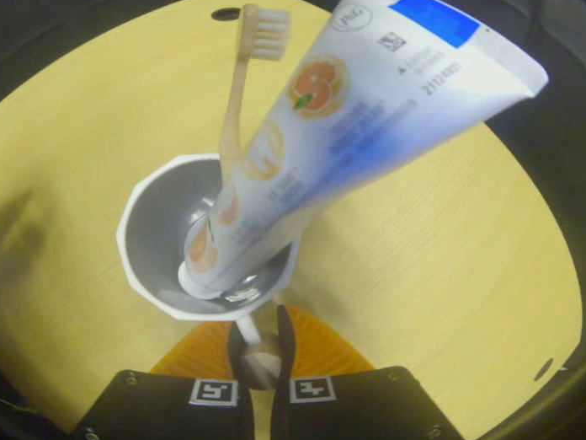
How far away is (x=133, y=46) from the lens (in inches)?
12.43

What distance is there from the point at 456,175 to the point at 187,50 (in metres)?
0.391

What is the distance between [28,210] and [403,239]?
406 millimetres

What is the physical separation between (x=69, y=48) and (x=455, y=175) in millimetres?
717

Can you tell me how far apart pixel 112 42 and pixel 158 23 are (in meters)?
0.097

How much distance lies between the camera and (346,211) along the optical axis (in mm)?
251

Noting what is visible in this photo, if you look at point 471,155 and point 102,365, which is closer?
point 102,365

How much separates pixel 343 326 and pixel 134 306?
0.564 ft

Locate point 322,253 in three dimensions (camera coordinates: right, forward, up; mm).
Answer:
(26, 238, -32)

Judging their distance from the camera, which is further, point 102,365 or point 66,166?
point 66,166

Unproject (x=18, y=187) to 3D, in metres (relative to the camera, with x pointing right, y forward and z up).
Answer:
(-0.343, 0.218, 0.045)

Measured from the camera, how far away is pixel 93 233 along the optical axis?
0.666 ft

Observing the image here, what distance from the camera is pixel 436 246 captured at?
9.29 inches

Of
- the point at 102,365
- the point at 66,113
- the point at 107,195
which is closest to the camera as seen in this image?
the point at 102,365

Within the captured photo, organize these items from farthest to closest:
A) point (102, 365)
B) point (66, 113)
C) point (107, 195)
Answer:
1. point (66, 113)
2. point (107, 195)
3. point (102, 365)

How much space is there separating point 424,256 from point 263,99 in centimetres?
25.4

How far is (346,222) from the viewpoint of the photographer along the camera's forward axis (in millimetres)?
248

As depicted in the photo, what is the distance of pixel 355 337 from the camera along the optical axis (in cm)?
21.0

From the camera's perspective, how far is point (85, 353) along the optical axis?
163 mm

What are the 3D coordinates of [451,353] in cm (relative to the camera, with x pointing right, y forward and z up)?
(15.3, 19.7, -13.8)

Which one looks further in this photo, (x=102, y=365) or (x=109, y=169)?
(x=109, y=169)

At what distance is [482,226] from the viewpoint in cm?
24.0

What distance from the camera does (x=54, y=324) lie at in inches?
6.63
